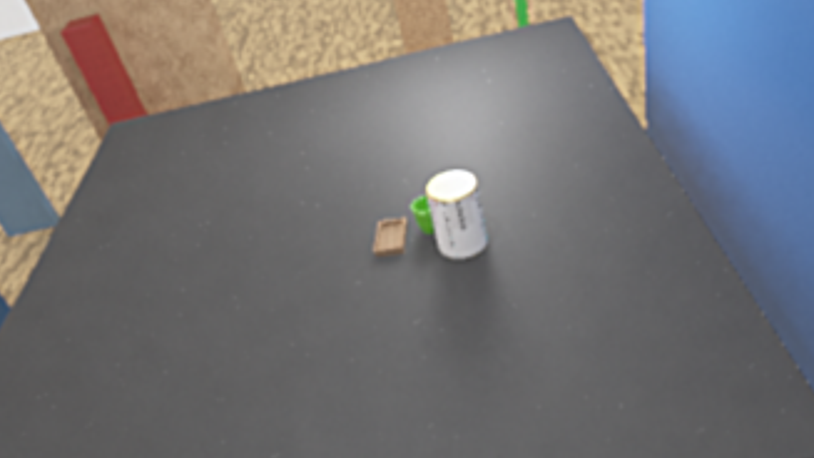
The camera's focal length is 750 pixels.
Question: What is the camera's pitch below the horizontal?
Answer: 34 deg

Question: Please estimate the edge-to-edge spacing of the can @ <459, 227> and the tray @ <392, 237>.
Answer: 6 centimetres

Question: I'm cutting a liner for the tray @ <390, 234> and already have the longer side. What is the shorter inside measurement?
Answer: 4 centimetres

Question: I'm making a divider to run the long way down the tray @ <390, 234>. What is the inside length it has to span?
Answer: 7 centimetres

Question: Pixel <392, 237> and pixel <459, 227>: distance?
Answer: 15 centimetres

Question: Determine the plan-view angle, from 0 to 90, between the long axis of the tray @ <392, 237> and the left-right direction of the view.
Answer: 86 deg

